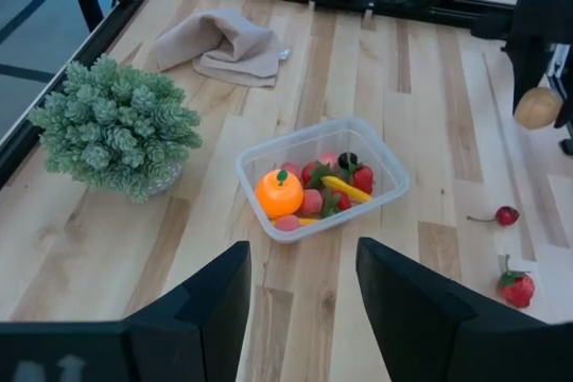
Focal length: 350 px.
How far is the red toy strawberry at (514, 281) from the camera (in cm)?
33.9
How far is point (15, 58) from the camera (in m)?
1.913
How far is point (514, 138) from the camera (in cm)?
49.2
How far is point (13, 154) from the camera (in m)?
0.417
